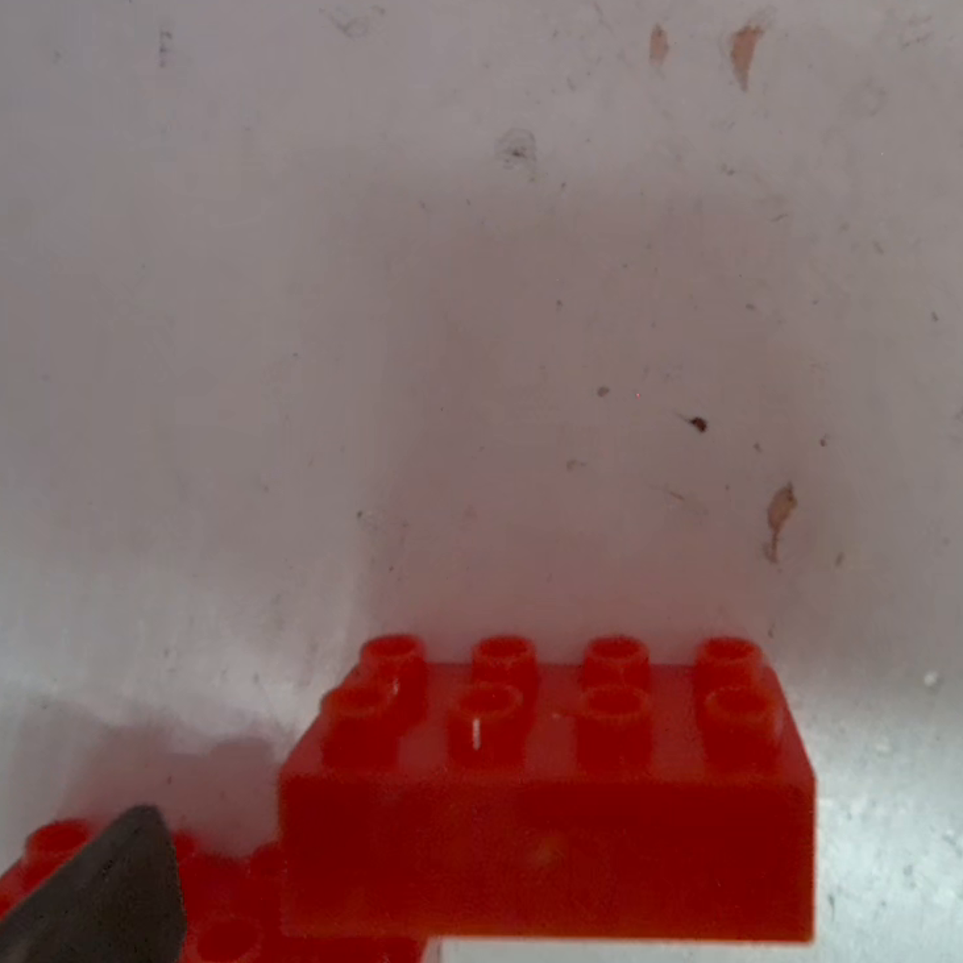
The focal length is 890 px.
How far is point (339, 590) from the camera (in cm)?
13.3
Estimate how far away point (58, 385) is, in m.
0.132
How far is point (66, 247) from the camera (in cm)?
13.1
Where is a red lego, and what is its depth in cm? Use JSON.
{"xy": [506, 797], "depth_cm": 10.3}
